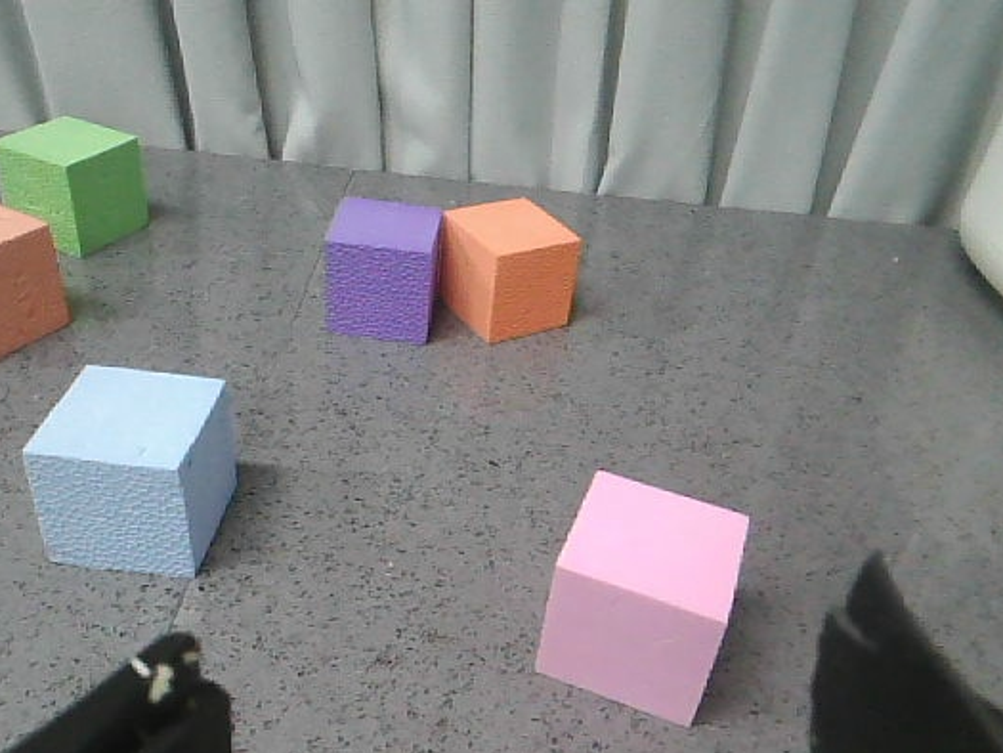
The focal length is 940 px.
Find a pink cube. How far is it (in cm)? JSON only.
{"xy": [646, 568], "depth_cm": 33.5}
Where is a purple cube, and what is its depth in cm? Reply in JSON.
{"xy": [383, 243], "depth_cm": 52.0}
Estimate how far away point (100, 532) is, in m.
0.379
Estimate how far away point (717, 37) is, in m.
0.681
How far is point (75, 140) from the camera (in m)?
0.588
